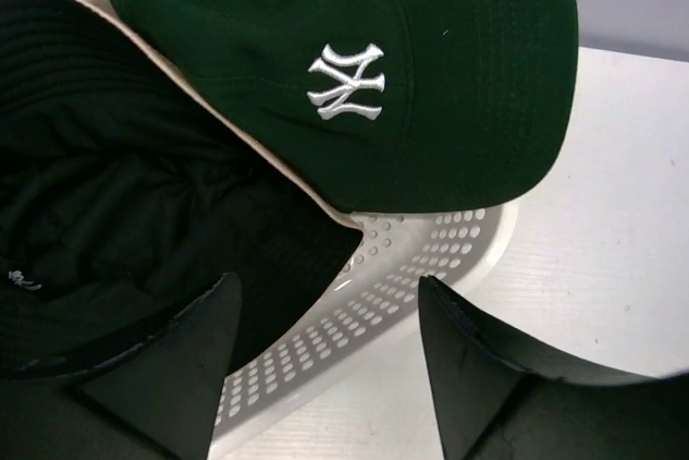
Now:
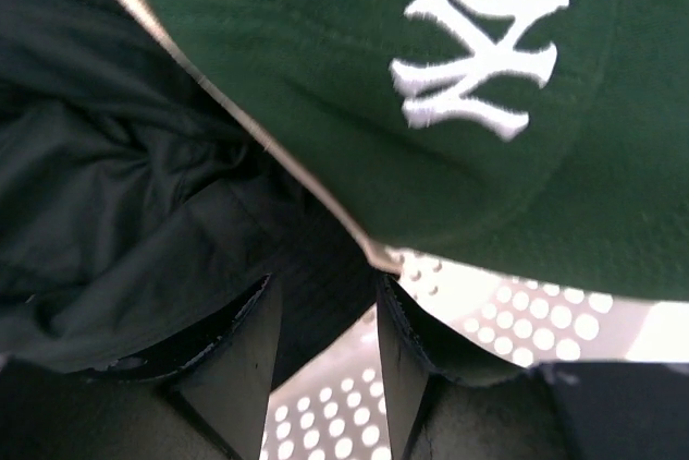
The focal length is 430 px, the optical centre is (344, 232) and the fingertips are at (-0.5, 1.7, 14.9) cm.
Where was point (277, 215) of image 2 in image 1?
[277, 205]
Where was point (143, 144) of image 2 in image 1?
[187, 173]
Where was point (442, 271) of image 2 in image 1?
[391, 229]
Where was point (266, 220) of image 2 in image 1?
[270, 209]
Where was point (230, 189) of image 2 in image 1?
[245, 191]
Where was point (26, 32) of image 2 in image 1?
[131, 113]
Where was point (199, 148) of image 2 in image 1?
[224, 169]
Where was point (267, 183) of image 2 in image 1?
[268, 185]
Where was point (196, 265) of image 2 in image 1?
[229, 244]
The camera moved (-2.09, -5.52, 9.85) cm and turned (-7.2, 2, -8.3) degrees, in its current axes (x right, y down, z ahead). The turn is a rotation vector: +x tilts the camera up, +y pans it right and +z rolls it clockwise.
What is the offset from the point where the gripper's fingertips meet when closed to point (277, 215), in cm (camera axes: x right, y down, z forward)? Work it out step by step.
Same point in image 1: (277, 205)
Lens distortion: small
Without the rotation = (277, 205) rotated by (7.2, -2, 8.3) degrees = (269, 139)
Disparity in y = 139 - 215 = -76 px
Pixels from centre = 139 - 232 = -93 px
Depth = (focal length · move down - pixels from centre · move ahead) / disparity = (430 · (-5.52) - (-93) · 9.85) / (-76) = (-2373.6 - (-916.05)) / (-76) = -1457.55 / (-76) = 19.2 cm
Right of the camera = (x - centre x) · depth / focal length = (277 - 344) · 19.2 / 430 = -3.0 cm
Down from the camera = (y - centre y) · depth / focal length = (215 - 232) · 19.2 / 430 = -0.8 cm
Offset = (right, down, depth) - fingertips = (-3.0, -0.8, 19.2) - (-0.5, 1.7, 14.9) = (-2.5, -2.5, 4.3) cm
Is that point where the fingertips would close? no
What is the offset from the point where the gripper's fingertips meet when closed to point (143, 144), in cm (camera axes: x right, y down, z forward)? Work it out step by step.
Same point in image 1: (187, 173)
Lens distortion: small
Without the rotation = (187, 173) rotated by (7.2, -2, 8.3) degrees = (180, 91)
Disparity in y = 91 - 144 = -53 px
Pixels from centre = 91 - 232 = -141 px
Depth = (focal length · move down - pixels from centre · move ahead) / disparity = (430 · (-5.52) - (-141) · 9.85) / (-53) = (-2373.6 - (-1388.85)) / (-53) = -984.75 / (-53) = 18.6 cm
Right of the camera ≈ -8.8 cm
Down from the camera ≈ -3.8 cm
Offset = (right, down, depth) - fingertips = (-8.8, -3.8, 18.6) - (-0.5, 1.7, 14.9) = (-8.3, -5.5, 3.7) cm
Is that point where the fingertips would close? no
